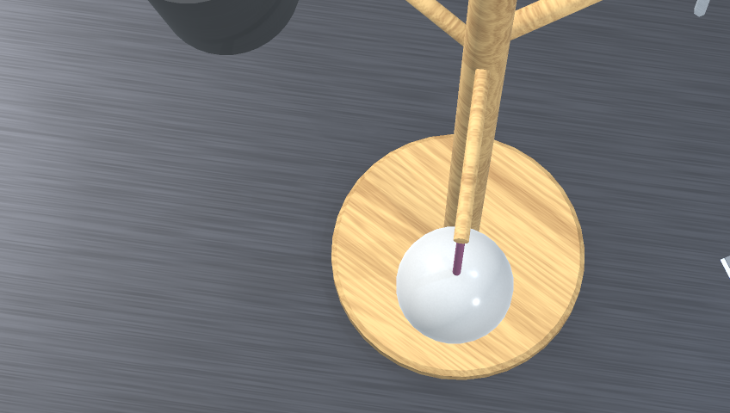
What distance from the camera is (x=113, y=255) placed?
1258 mm

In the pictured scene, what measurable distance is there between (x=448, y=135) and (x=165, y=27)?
189 mm

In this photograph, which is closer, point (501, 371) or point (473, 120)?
point (473, 120)

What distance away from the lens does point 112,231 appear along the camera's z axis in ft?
4.14

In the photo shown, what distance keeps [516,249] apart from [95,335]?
0.25 m

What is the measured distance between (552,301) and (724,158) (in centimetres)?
14.3

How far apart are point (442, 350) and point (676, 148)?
0.19 meters

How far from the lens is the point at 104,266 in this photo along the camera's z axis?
1256mm

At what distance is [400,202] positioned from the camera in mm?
1253

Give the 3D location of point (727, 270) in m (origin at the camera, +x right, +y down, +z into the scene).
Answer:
(0.215, 0.038, 1.254)

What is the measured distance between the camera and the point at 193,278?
1.25m

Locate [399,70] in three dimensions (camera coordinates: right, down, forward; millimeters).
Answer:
(21, -84, 1294)

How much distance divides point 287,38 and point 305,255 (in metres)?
0.14

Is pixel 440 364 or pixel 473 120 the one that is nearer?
pixel 473 120

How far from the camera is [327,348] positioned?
48.81 inches

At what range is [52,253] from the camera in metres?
1.26

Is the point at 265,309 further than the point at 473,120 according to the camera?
Yes

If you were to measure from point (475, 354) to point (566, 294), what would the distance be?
6.5 centimetres

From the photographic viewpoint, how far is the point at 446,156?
1.26 m

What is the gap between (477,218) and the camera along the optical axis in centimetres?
115.9

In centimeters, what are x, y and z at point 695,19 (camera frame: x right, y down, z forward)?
(20.4, -11.6, 130.4)
